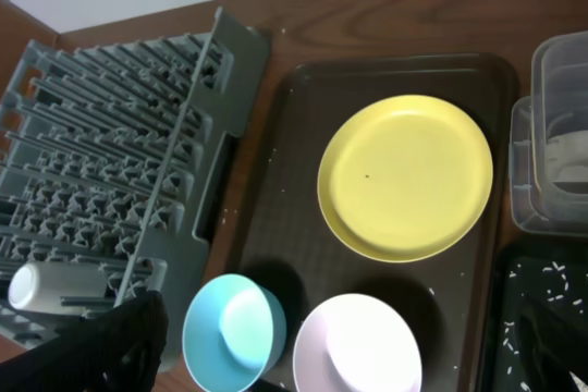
the yellow plate @ (406,170) offset from fingertips along pointing direction (inches):
11.4
the white bowl @ (355,348) offset from fingertips along pointing direction (inches):
7.2
the light blue bowl @ (234,331) offset from fingertips along pointing direction (inches):
9.3
required lateral move for the light blue bowl @ (234,331):
left
the white bowl @ (355,348) lateral displacement from the gripper axis (inches):
right by 0.7
